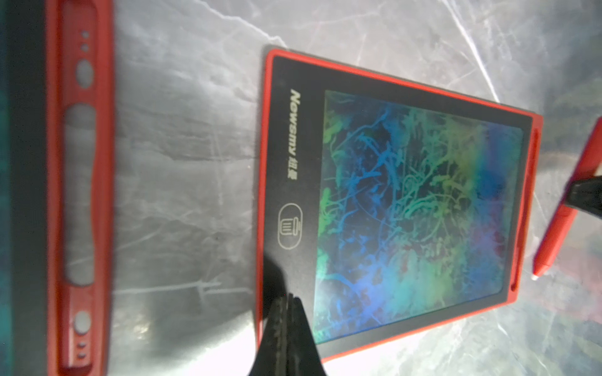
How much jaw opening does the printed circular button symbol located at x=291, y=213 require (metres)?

It's about 0.01 m across.

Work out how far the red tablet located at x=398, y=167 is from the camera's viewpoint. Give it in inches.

5 in from the camera.

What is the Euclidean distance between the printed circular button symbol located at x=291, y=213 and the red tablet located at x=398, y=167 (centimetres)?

~7 cm

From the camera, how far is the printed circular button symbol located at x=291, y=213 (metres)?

0.10 m, roughly.

